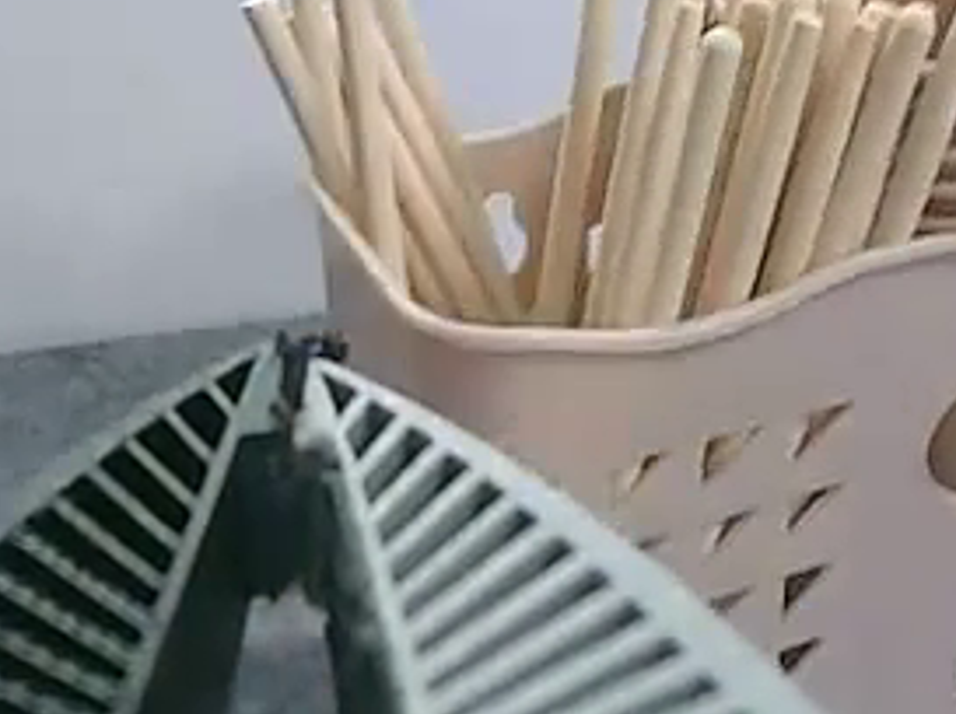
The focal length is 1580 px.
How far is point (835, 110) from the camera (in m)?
0.221
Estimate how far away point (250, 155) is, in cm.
50.7
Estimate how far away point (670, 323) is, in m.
0.229
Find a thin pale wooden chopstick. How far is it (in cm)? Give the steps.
Pixel: (719, 47)
Opposite edges: (664, 324), (727, 29)
Size in pixels = √((727 - 664)² + (324 - 29)²) = 302 px
True size ≈ 4.4 cm
Depth = focal length × true size / size in pixels = 1580 × 4.4 / 302 = 23.0 cm
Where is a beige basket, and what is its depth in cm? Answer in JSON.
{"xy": [758, 446], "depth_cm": 23.7}
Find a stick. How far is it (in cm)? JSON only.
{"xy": [929, 131], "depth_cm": 22.4}
